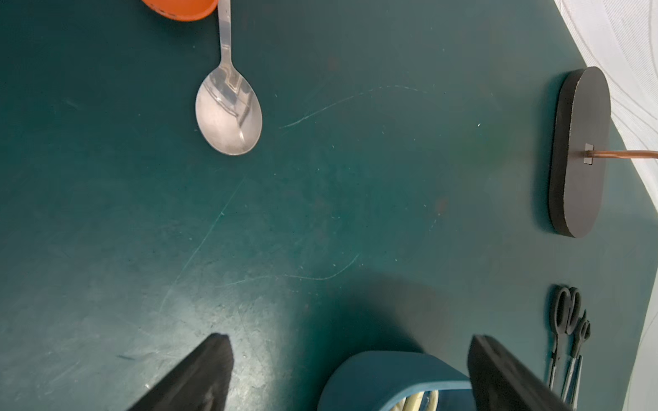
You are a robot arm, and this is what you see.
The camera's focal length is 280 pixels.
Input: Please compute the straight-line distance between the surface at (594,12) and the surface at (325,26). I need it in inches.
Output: 14.9 inches
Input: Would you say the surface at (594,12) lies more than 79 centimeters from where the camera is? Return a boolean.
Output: false
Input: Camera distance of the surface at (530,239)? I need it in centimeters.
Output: 34.1 centimeters
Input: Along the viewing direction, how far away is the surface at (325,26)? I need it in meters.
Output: 0.200 meters
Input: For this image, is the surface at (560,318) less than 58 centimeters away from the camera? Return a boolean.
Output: true
